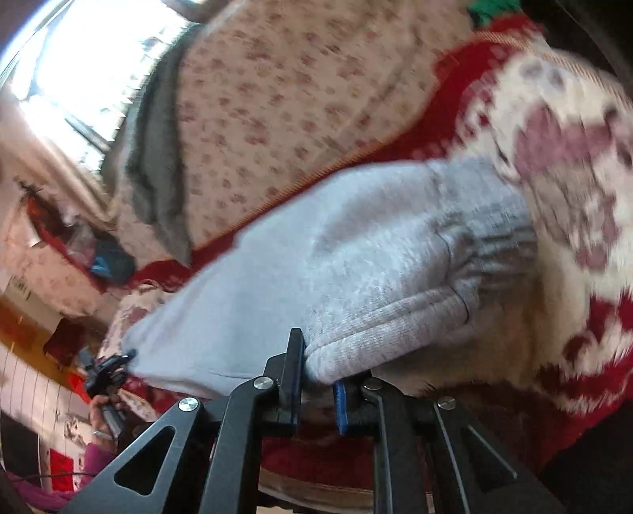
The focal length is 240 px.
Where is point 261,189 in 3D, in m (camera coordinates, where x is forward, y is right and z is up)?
(0.544, -0.122, 0.192)

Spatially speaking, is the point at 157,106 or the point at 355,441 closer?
the point at 355,441

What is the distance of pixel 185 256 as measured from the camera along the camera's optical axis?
2.316 feet

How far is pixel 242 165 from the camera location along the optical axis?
53.6 cm

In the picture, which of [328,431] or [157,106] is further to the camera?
[157,106]

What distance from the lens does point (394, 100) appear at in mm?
357

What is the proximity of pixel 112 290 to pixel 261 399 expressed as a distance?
73.17 inches

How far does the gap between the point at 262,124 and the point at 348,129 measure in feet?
0.661

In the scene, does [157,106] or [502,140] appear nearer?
[502,140]

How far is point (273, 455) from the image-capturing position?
188 millimetres

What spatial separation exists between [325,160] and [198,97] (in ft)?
1.322

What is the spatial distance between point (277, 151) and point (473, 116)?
1.323 ft

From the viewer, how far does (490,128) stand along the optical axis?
20.1 cm

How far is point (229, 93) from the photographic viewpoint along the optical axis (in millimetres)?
451

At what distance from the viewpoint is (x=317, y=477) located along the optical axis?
15.4cm

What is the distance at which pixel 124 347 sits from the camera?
49.8 centimetres

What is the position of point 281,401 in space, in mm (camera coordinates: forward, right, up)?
(75, -11, -45)

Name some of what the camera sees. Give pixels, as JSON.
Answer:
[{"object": "ribbed cuff", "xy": [491, 222]}]
